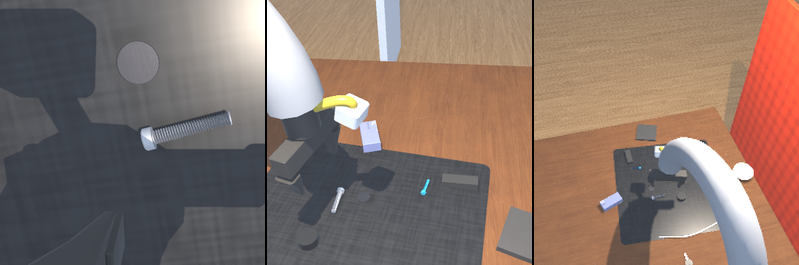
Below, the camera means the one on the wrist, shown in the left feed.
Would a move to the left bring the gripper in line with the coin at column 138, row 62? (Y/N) Y
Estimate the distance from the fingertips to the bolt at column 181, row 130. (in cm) 8.7 cm
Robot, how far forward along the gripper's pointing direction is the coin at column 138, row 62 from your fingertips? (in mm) 92 mm
